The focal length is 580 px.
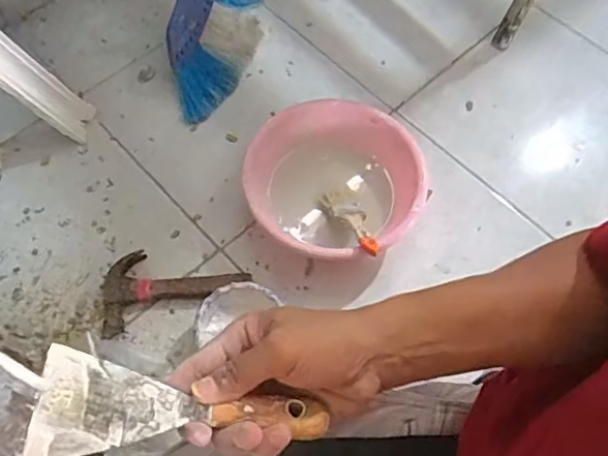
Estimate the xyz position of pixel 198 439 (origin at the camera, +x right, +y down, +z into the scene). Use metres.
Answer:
(-0.063, 0.125, 0.347)

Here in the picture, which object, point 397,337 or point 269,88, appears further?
point 269,88

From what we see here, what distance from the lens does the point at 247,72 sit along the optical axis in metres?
1.064

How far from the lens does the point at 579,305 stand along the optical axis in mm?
388

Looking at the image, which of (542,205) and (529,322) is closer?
(529,322)

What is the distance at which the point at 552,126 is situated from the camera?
1043 mm

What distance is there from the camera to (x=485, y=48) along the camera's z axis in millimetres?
1101

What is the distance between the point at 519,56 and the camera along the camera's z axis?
3.543ft

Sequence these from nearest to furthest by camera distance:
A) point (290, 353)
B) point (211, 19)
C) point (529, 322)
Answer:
point (290, 353), point (529, 322), point (211, 19)

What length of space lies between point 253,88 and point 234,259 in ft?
1.117

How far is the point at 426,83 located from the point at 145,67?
0.520 m

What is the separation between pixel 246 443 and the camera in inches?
13.74

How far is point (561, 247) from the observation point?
1.436ft

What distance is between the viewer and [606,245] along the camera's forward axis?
0.396 m

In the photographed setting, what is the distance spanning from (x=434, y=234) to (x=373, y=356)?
23.15 inches

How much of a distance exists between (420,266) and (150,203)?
0.449m

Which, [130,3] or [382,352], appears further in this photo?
[130,3]

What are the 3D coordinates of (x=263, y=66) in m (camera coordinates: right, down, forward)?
(-0.077, -0.302, 1.074)

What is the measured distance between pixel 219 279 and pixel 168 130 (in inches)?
12.27

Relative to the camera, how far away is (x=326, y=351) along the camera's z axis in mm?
359

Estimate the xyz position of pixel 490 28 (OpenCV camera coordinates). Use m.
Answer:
(0.373, -0.400, 1.155)

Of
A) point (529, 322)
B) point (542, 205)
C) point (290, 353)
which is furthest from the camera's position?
point (542, 205)

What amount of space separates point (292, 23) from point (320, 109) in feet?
1.001
